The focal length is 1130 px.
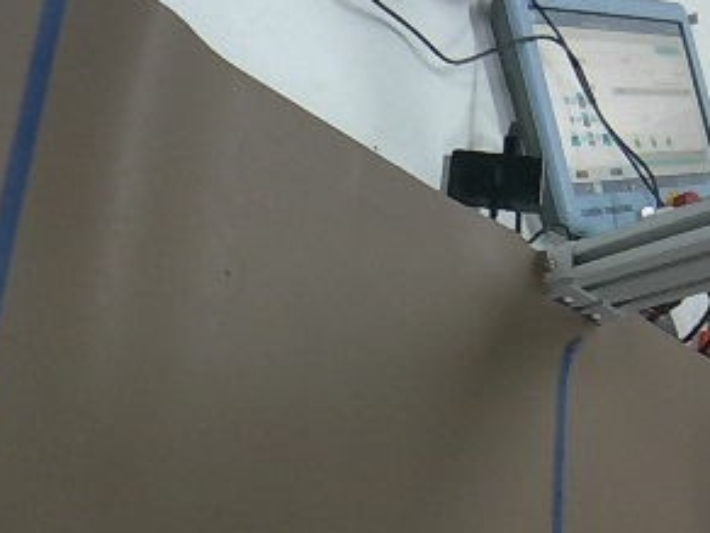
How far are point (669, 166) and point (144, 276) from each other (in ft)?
2.241

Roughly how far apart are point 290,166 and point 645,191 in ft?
1.686

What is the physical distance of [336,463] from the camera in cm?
59.4

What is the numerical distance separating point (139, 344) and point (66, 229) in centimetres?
6.2

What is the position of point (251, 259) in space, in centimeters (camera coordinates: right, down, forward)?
(-5.4, -0.4, 58.8)

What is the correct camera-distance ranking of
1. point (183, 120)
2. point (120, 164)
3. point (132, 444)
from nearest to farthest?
point (132, 444) → point (120, 164) → point (183, 120)

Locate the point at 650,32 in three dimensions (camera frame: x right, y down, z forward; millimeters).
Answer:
(279, -219, 1123)

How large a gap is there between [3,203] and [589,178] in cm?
60.9

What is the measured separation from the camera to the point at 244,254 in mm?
587

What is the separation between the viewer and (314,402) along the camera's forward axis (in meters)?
0.594

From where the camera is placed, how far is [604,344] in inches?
31.52

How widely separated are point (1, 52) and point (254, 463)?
8.90 inches

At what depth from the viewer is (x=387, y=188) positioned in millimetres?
678

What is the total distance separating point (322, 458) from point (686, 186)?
0.635 m

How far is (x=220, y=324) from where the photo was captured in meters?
0.562

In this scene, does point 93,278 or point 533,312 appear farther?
point 533,312

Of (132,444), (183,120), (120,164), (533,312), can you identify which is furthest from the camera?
(533,312)

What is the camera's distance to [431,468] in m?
0.645

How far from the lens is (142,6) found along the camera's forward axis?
576 mm

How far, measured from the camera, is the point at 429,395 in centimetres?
65.9

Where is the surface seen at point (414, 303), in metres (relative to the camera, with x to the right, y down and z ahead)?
(0.035, 0.022, 0.670)

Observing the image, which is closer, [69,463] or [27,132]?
[69,463]

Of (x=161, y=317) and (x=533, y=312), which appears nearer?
(x=161, y=317)
